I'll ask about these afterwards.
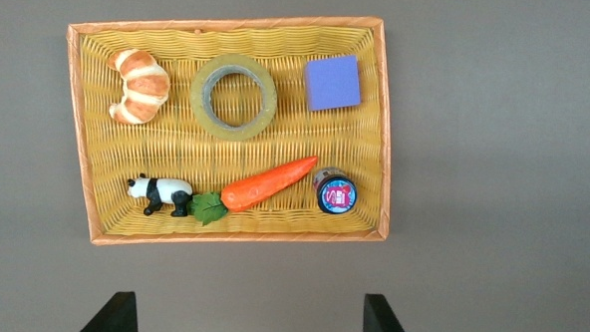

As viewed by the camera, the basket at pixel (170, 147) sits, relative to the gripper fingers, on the left.
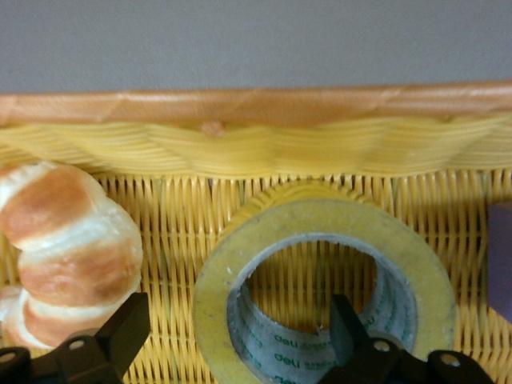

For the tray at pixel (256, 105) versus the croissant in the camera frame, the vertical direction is up.
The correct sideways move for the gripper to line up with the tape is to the right.
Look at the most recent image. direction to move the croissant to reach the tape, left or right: right
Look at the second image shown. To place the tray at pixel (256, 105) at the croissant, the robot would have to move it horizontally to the left in the image.
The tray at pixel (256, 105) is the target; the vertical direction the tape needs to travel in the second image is up.
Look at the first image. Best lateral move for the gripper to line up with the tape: left.
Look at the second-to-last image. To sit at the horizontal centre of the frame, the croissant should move right.
